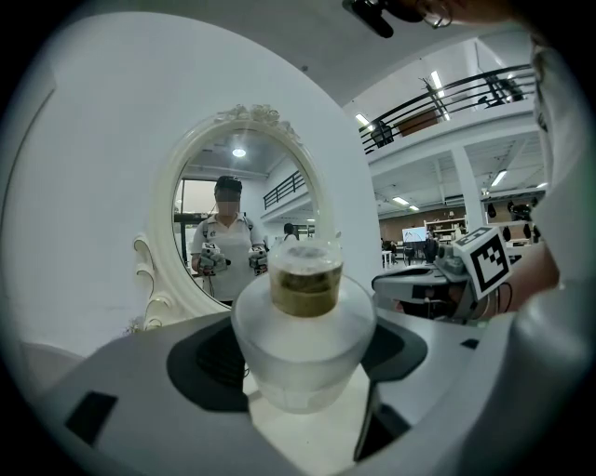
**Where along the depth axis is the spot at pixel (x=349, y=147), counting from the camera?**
about 73.6 centimetres

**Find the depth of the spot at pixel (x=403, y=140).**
about 178.2 centimetres

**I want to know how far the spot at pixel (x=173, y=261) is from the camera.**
about 23.6 centimetres

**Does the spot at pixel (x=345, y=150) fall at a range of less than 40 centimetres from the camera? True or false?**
false

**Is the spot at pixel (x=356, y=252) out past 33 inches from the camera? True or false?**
false

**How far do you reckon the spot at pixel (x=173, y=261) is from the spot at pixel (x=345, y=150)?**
about 88.1 centimetres

